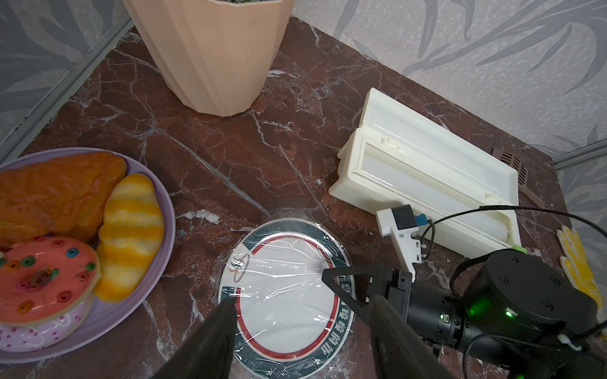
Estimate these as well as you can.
[INFO] the flower pot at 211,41 lateral offset from the jaws: 0.090 m to the left
[INFO] the plastic wrap at 294,317 vertical misalignment, end effector frame: 0.185 m down
[INFO] measured fingertip distance to the purple plate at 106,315: 0.247 m
[INFO] forward gap from fingertips along the tool axis to the flower pot: 0.189 m
